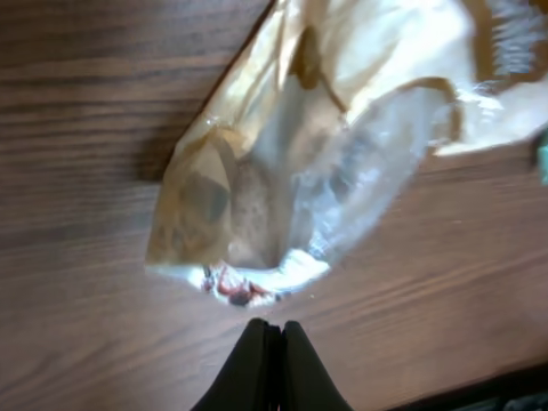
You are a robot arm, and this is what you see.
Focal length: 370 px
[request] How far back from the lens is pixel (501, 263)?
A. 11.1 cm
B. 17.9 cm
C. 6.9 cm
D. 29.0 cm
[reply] D
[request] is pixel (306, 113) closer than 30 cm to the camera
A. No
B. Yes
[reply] B
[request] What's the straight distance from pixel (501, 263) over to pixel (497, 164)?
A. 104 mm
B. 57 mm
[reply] A
